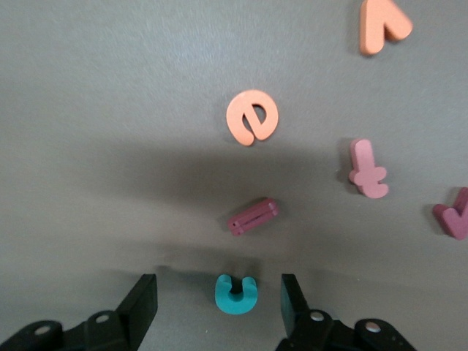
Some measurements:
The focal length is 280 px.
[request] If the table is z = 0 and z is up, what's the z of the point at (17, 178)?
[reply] ~0.0 centimeters
